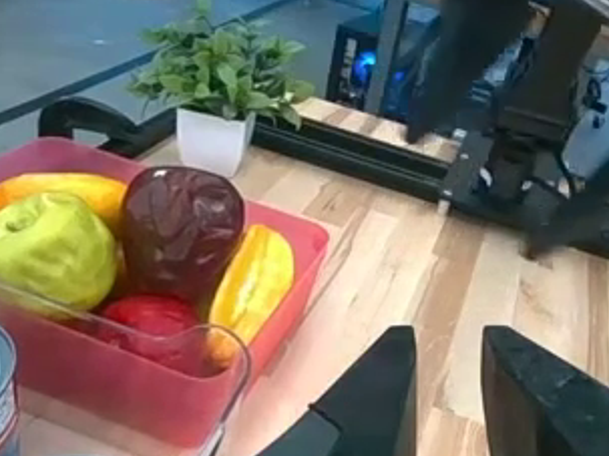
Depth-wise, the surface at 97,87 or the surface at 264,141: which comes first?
surface at 264,141
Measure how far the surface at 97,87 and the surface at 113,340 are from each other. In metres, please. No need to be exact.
2.72
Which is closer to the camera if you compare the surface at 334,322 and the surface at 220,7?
surface at 334,322
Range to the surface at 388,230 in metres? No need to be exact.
0.64
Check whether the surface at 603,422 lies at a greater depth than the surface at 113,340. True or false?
False.
